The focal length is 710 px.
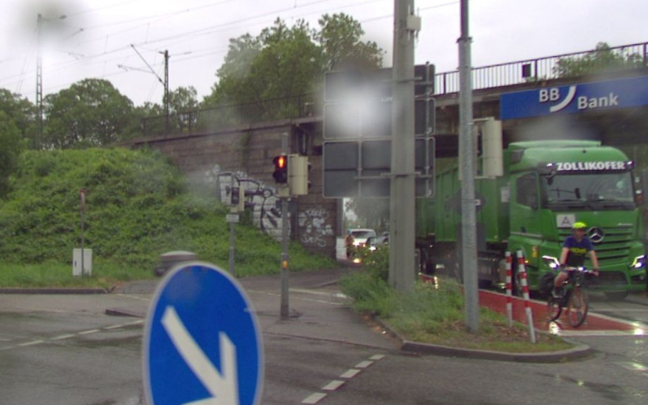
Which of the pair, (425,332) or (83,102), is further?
(83,102)

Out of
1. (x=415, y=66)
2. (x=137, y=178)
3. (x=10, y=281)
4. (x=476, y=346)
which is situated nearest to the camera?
(x=476, y=346)

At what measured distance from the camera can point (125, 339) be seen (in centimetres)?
1060

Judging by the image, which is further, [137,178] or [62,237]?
[137,178]

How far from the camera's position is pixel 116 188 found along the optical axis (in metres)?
31.9

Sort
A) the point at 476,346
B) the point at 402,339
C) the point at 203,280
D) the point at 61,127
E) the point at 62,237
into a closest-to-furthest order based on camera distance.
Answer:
1. the point at 476,346
2. the point at 402,339
3. the point at 203,280
4. the point at 62,237
5. the point at 61,127

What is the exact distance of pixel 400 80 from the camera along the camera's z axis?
46.8 ft

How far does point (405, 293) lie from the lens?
14065 mm

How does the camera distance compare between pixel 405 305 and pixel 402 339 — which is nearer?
pixel 402 339

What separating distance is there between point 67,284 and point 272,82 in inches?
1819

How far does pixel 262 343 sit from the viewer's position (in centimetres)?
1067

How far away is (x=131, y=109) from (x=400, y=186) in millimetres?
64323

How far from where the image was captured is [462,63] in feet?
37.0

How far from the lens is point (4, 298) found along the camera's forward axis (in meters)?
19.2

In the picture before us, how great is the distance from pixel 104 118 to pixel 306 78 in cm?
2484

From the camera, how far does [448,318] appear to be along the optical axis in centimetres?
1178

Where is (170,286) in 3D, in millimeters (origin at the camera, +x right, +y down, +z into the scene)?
(-4918, 2632, 22380)

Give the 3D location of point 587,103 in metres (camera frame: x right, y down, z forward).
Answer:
(8.37, -3.12, 25.53)

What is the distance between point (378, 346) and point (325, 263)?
19.1 m

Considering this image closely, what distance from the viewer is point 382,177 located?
14.2m

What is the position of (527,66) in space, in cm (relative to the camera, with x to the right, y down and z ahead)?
(686, -458, 2678)

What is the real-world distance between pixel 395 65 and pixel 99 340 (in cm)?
781

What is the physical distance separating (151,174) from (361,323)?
2168cm
